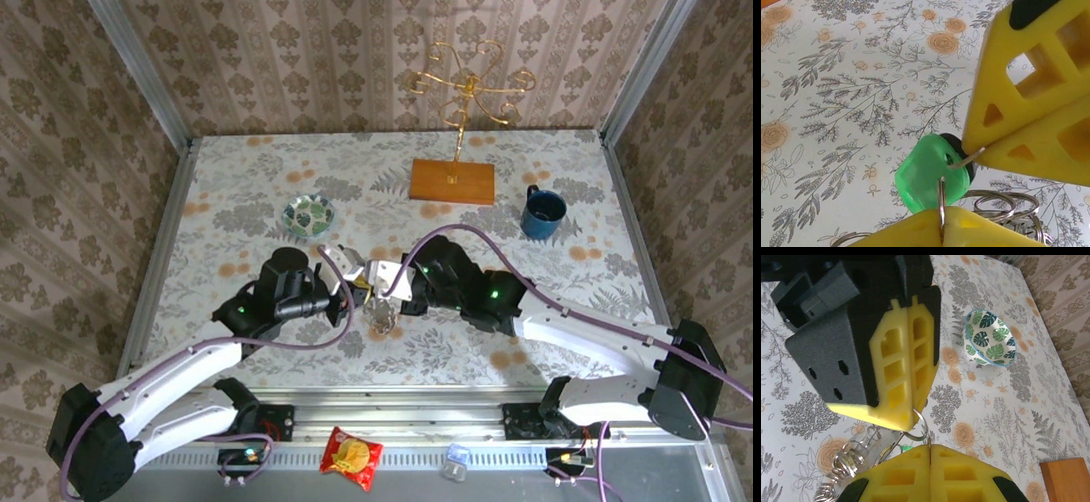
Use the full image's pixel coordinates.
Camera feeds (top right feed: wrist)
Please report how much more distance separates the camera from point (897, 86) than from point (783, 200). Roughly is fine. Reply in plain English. 82 mm.
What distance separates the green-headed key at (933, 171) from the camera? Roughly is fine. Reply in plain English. 100 mm, roughly.
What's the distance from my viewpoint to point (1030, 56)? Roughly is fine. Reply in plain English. 81 mm from the camera.
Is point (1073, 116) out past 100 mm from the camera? No
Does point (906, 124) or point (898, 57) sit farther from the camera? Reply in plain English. Point (898, 57) is farther.
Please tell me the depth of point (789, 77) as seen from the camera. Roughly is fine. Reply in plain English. Looks like 341 mm.
